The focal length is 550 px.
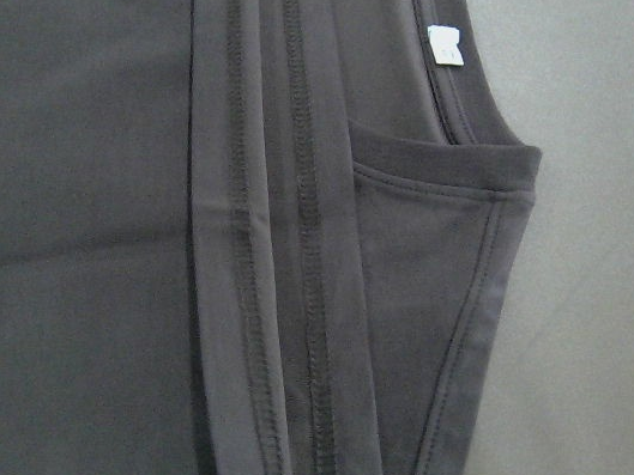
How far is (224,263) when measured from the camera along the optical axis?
0.199m

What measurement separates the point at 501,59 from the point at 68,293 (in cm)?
19.4

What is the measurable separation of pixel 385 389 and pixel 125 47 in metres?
0.171

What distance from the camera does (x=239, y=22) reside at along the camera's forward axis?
0.770ft

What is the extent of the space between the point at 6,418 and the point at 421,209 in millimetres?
160

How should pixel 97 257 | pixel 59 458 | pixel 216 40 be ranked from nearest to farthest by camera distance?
pixel 59 458 → pixel 97 257 → pixel 216 40

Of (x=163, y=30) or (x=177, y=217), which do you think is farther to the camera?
(x=163, y=30)

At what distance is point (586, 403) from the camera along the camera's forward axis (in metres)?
0.188

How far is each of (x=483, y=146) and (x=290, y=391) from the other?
0.117m

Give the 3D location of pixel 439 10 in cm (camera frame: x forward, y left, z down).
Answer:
(24.0, -5.3, -9.8)

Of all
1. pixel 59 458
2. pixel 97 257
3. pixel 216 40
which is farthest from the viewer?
pixel 216 40

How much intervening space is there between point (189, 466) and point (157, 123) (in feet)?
0.418

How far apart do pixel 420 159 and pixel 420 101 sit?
0.026 m

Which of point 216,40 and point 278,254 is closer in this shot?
point 278,254

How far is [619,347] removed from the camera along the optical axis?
195mm

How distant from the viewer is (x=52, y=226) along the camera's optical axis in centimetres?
20.2

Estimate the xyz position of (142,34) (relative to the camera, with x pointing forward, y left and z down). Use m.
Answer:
(0.232, 0.073, -0.086)

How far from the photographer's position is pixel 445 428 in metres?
0.184

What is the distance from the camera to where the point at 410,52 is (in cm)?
23.2

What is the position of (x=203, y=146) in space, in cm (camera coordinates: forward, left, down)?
(21.5, 4.4, -3.5)

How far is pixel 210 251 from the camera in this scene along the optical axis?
0.200 meters

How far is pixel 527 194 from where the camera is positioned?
0.211m

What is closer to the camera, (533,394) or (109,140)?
(533,394)
